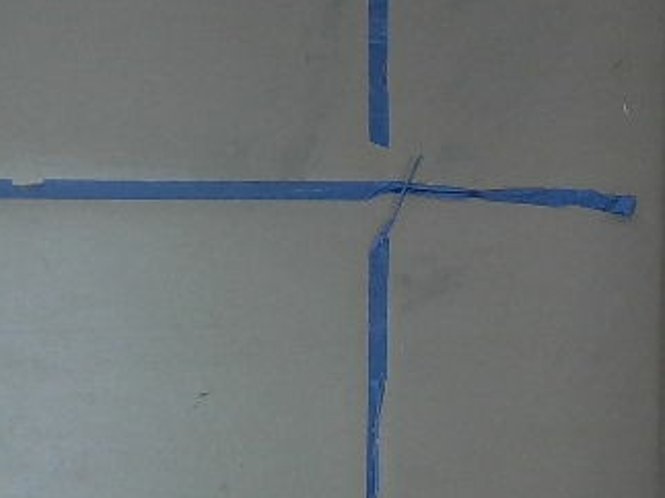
(1) Depth estimate for the point at [340, 66], please. (in millimeters)
Solution: 492
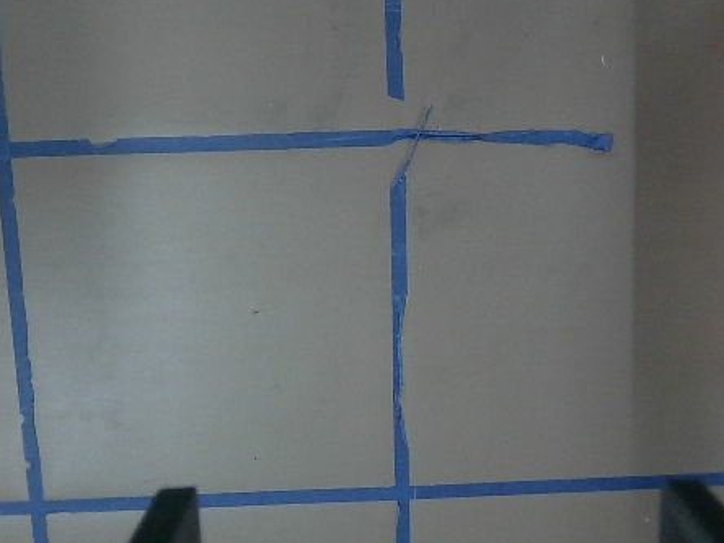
(2) Depth estimate for the point at [258, 20], please. (in millimeters)
Solution: 447
